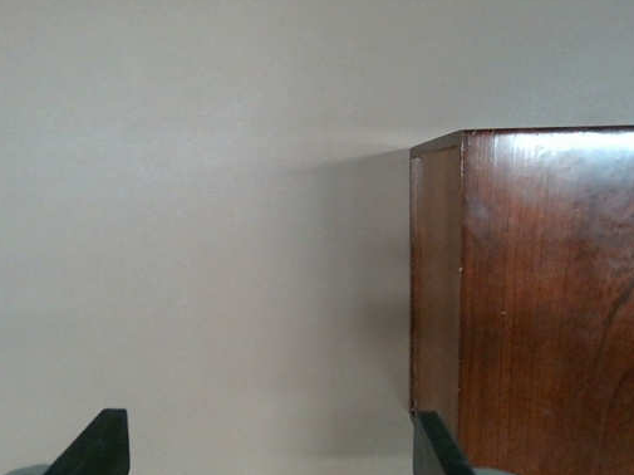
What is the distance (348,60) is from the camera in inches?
23.31

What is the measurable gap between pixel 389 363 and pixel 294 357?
0.408 ft

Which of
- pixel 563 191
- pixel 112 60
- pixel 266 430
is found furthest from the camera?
pixel 266 430

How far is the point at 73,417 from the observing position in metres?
0.633

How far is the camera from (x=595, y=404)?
419 mm

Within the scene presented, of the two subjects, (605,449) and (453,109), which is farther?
(453,109)

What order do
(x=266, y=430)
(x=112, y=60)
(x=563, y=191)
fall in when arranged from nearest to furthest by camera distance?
(x=563, y=191) < (x=112, y=60) < (x=266, y=430)

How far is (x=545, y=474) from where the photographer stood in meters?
0.425

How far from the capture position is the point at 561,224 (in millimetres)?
403

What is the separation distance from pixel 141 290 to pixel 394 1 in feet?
1.549

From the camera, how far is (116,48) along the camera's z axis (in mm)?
586

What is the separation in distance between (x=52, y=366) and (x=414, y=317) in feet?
1.568

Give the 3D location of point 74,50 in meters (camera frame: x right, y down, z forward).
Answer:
(-0.295, -0.227, 0.585)

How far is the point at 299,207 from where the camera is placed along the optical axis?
0.609 m

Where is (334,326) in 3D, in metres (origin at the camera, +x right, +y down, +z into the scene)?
(0.022, 0.114, 0.625)

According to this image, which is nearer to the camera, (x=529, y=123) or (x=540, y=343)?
(x=540, y=343)

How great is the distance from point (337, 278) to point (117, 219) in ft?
0.944

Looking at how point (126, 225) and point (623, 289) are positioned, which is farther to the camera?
point (126, 225)

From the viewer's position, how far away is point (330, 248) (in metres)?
0.615

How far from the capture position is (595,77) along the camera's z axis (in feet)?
1.965

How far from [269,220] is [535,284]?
1.053 feet

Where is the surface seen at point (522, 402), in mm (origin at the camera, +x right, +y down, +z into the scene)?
(177, 142, 418)

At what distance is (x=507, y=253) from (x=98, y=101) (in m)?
0.499
